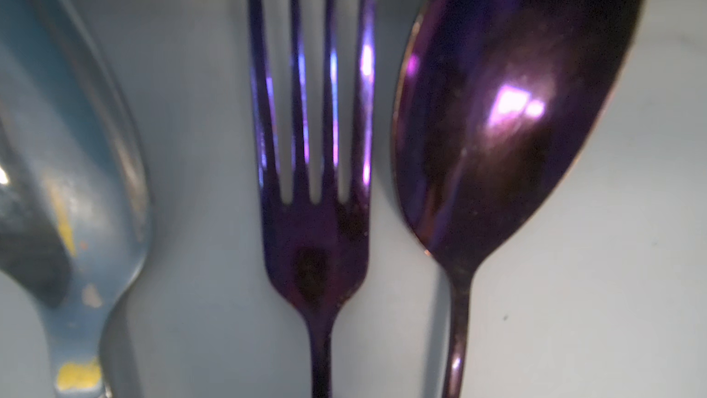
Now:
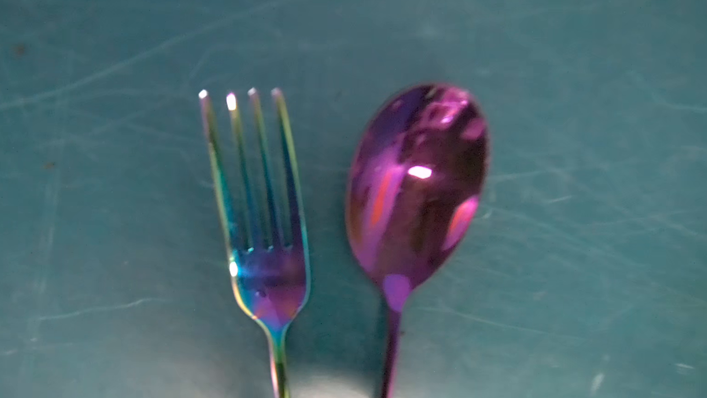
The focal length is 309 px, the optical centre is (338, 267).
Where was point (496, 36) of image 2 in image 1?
out of view
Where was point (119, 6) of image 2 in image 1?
out of view
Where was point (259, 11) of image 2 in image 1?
out of view
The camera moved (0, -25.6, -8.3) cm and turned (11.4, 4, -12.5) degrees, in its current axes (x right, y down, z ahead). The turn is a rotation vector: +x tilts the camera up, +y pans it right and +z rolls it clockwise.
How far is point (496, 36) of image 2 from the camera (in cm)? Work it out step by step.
Same point in image 1: out of view, so can't triangulate
Estimated depth ≈ 9.4 cm
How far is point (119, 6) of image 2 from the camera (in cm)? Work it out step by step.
Same point in image 1: out of view, so can't triangulate
Estimated depth ≈ 8.5 cm
